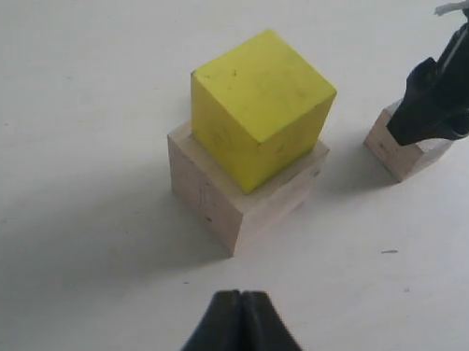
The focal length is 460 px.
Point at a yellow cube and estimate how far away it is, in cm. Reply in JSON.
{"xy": [262, 103], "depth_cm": 24.8}
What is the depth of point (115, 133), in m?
0.395
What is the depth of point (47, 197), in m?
0.362
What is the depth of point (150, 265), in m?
0.346
